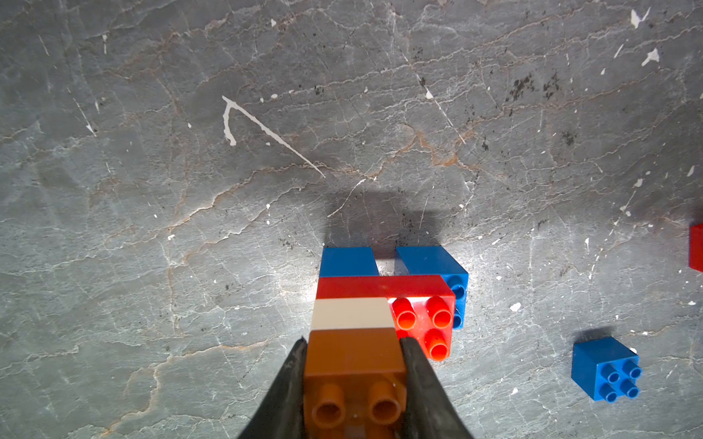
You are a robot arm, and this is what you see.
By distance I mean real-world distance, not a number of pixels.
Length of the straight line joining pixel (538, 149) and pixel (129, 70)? roughly 23.8 cm
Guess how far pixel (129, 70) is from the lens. Pixel (129, 70) sits about 13.9 cm away.
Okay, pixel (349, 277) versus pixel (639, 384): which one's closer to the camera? Pixel (349, 277) is the nearer one.
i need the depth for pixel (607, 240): I'd say 17.5 cm.
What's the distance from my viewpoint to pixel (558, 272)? The camera is 18.0 cm from pixel (558, 272).
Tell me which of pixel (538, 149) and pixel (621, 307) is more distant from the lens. Pixel (621, 307) lies farther out.
